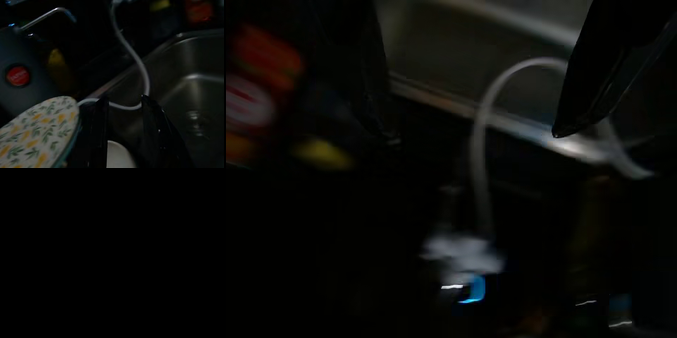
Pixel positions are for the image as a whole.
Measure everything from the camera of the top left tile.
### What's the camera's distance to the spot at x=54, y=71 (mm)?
477mm

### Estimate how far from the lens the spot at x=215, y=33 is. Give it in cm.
52.9cm

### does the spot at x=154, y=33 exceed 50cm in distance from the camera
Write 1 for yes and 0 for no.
1

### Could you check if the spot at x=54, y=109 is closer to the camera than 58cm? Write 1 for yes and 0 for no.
1

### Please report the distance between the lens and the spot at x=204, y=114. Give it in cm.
50.3cm

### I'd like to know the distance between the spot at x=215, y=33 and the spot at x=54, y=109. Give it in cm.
59.5cm

